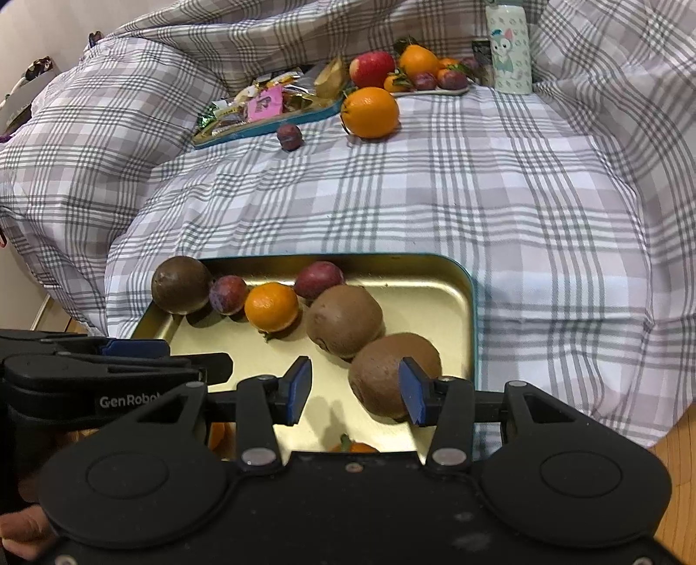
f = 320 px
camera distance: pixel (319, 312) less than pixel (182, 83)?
yes

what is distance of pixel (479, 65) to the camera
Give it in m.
Approximately 0.420 metres.

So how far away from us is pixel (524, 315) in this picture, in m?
It's roughly 0.228 metres from the lens.

